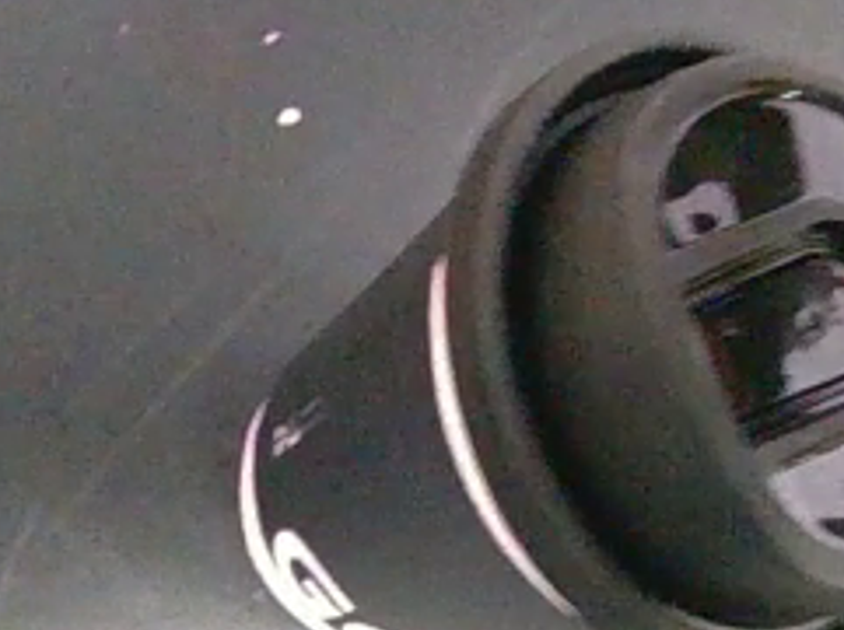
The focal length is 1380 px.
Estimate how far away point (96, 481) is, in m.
0.24
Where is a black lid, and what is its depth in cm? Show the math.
Position in the image: (758, 306)
Edge pixels: (677, 71), (840, 614)
Span in the image = sqrt((840 - 677)**2 + (614 - 71)**2) = 567 px
Physical span ~ 6.8 cm
Distance from the camera = focal length * physical span / span in the image = 1380 * 6.8 / 567 = 16.6 cm
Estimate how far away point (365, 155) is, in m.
0.29
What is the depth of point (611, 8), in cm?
33.3
